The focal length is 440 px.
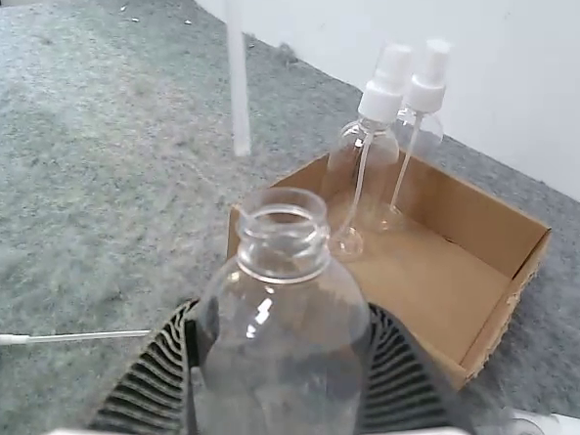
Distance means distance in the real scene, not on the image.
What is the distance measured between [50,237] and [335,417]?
27.6 centimetres

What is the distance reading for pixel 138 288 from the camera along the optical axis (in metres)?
0.296

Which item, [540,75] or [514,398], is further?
[540,75]

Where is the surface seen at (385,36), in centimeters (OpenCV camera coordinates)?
(10.9, -20.5, 50.5)

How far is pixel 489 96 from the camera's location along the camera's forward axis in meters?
0.463

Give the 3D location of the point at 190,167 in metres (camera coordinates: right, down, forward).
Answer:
(-0.090, -0.045, 0.398)

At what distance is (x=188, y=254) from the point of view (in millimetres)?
324

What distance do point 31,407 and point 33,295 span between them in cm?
7.9

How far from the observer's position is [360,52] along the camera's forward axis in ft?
1.753

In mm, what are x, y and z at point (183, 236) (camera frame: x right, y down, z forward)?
(-81, 14, 337)

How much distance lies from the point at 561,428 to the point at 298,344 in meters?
0.208

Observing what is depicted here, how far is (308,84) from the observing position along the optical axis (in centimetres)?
54.4

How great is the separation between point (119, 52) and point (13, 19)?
0.516 feet

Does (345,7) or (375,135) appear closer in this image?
(375,135)

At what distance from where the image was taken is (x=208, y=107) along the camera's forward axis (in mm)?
469

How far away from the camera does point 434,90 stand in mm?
308

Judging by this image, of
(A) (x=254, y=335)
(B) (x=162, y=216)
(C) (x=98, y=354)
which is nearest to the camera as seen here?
(A) (x=254, y=335)

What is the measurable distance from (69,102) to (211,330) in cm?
40.9

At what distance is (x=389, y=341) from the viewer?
105 millimetres

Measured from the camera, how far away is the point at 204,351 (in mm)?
111

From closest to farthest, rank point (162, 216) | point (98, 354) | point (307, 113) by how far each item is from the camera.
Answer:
point (98, 354) → point (162, 216) → point (307, 113)
